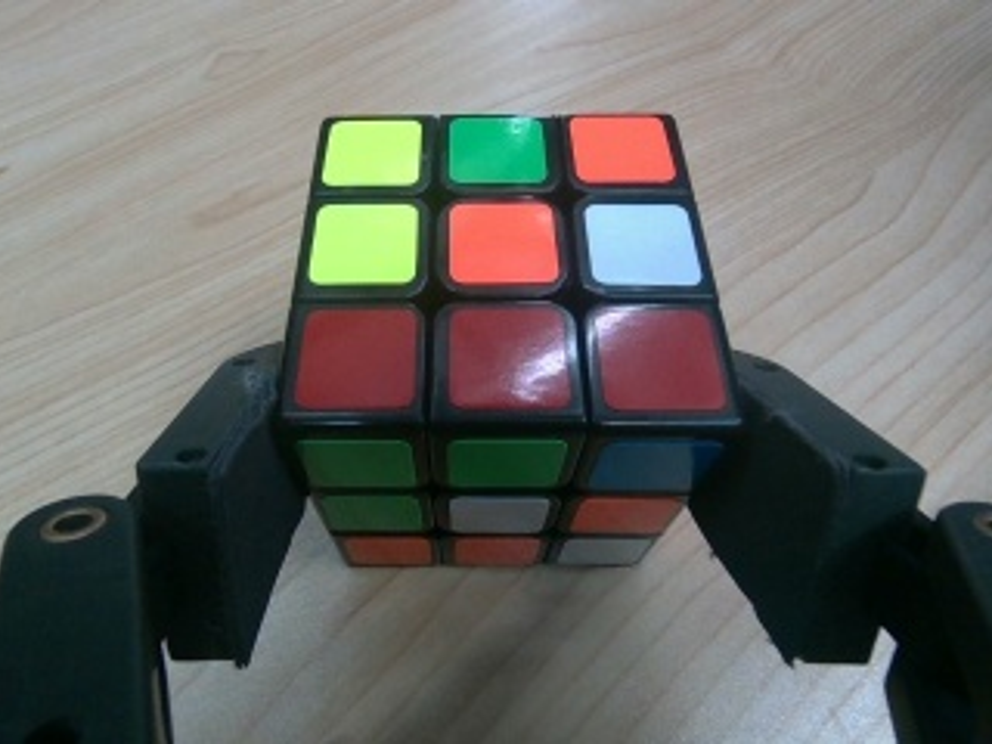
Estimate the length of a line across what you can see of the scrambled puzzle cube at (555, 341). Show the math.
Real size ≈ 5.0 cm
Edge pixels: (286, 341), (726, 341)
Size in the image = 726 − 286 = 440 px
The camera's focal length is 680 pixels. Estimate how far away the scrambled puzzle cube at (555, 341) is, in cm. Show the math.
Depth = focal length × real size ÷ size in the image = 680 × 5.0 ÷ 440 = 7.7 cm
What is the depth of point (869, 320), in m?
0.15
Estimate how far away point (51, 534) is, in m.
0.06
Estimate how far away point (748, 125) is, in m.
0.19
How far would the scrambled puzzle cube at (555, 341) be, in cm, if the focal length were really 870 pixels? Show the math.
Depth = focal length × real size ÷ size in the image = 870 × 5.0 ÷ 440 = 9.9 cm
